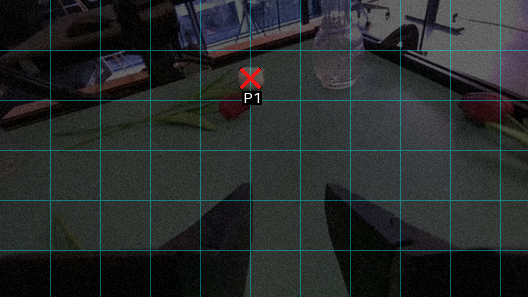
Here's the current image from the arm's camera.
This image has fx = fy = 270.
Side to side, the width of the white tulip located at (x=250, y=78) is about 0.044 m.
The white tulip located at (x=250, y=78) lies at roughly 0.431 m from the camera.
